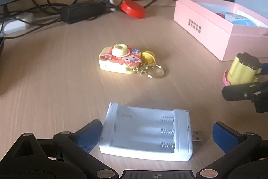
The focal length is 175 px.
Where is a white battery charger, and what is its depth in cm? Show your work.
Location: (147, 134)
Opposite edges: (102, 128), (192, 137)
Span in pixels = sqrt((192 - 102)^2 + (137 - 128)^2) = 90 px
Actual span: about 7.0 cm
Distance = focal length * actual span / span in pixels = 175 * 7.0 / 90 = 13.6 cm
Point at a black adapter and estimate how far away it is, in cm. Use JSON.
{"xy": [79, 11], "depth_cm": 34.5}
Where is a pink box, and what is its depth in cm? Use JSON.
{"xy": [226, 31], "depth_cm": 24.9}
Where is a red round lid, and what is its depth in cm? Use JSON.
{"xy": [133, 9], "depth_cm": 36.8}
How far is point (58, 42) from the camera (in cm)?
27.0
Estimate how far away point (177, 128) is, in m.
0.134
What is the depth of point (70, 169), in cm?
5.8
